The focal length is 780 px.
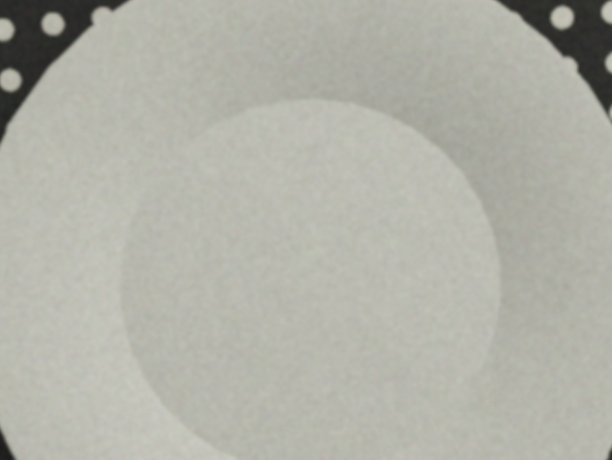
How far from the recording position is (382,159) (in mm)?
313

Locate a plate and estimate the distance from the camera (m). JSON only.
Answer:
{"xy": [309, 280], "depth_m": 0.322}

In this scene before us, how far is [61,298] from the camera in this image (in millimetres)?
315

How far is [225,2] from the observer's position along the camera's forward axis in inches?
11.44

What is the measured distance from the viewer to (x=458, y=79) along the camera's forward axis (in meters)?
0.30

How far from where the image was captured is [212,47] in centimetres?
29.6

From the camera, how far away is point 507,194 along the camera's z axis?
1.028ft
